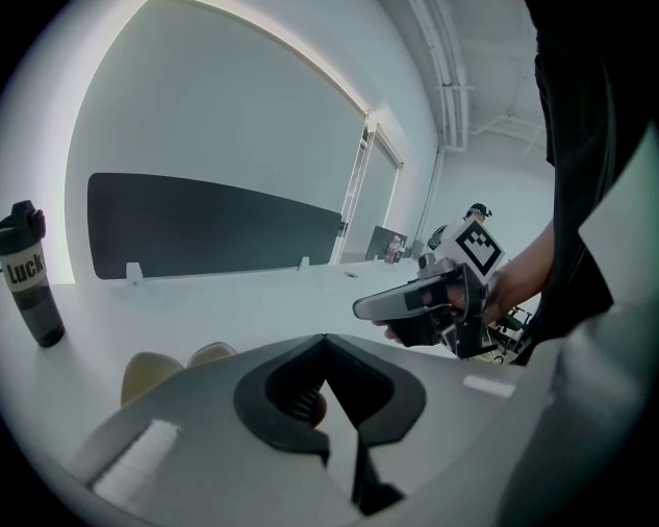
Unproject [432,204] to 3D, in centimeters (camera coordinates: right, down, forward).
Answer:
(181.1, -102.7, 238.3)

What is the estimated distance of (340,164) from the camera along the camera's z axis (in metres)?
0.825

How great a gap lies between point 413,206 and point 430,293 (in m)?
2.080

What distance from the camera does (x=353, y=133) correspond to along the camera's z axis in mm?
796

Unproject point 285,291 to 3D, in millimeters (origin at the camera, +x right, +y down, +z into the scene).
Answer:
(-126, 80, 443)

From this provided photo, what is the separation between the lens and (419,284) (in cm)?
16.1

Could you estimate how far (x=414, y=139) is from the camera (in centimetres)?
124.8

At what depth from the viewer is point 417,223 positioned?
2.311 m

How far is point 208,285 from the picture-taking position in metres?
0.345

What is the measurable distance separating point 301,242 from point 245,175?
335 millimetres

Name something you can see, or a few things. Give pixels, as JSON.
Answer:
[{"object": "case", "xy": [152, 372]}]

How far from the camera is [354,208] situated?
112.7cm

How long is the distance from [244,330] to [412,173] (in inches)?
77.21

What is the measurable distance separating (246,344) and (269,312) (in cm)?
10.2

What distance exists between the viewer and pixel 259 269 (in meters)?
0.493

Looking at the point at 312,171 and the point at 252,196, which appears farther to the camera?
the point at 312,171

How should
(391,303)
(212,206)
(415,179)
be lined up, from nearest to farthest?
(391,303) → (212,206) → (415,179)

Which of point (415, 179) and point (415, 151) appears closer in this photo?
point (415, 151)
